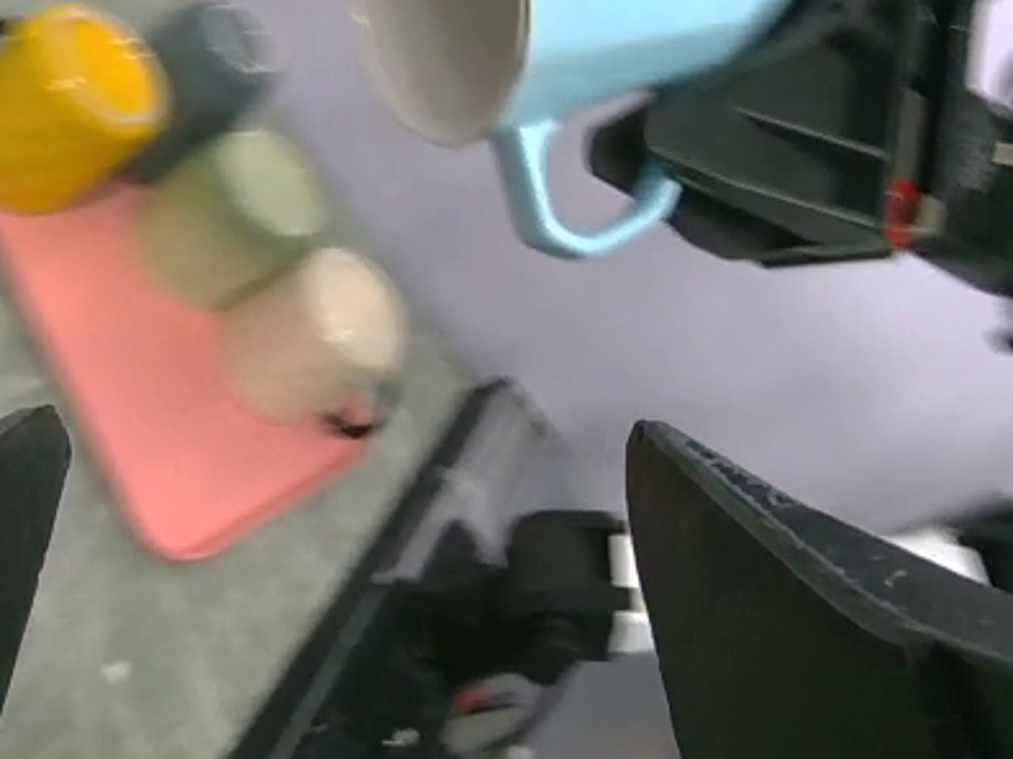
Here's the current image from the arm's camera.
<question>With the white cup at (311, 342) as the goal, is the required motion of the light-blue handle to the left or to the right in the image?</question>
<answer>left</answer>
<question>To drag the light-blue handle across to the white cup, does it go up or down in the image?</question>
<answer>down</answer>
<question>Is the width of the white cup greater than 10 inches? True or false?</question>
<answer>false</answer>
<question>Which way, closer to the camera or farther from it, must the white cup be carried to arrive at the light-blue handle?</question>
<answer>closer</answer>
